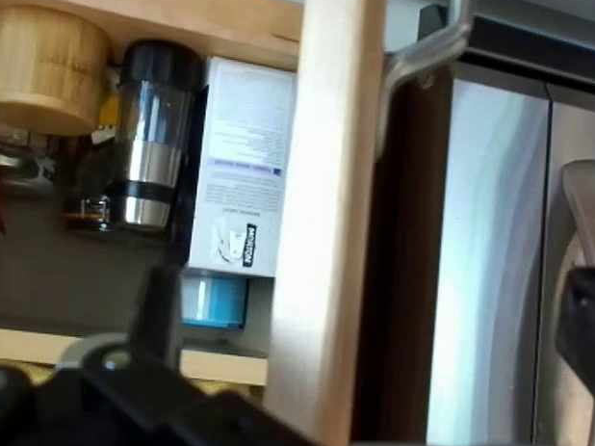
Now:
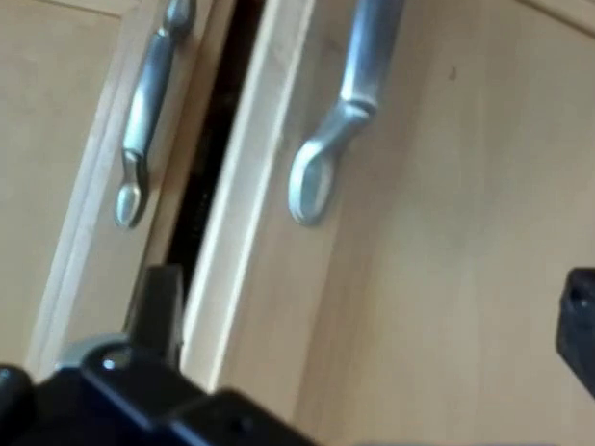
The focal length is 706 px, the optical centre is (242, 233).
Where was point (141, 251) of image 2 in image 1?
out of view
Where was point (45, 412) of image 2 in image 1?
on the gripper
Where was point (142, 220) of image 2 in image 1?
out of view
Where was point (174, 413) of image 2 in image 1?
on the gripper
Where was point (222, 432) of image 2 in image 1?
on the gripper
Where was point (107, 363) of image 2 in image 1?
on the gripper
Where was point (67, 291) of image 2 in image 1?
out of view
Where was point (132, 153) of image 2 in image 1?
out of view
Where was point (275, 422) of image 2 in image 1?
on the gripper
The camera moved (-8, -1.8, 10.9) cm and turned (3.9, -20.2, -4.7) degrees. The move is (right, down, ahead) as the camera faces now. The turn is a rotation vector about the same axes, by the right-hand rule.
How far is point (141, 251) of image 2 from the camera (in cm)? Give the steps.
Match in image 1: out of view, so can't triangulate
Depth ≈ 34.5 cm
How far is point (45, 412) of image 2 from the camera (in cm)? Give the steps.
Match in image 1: it moves with the camera, so can't triangulate
Depth ≈ 11.1 cm
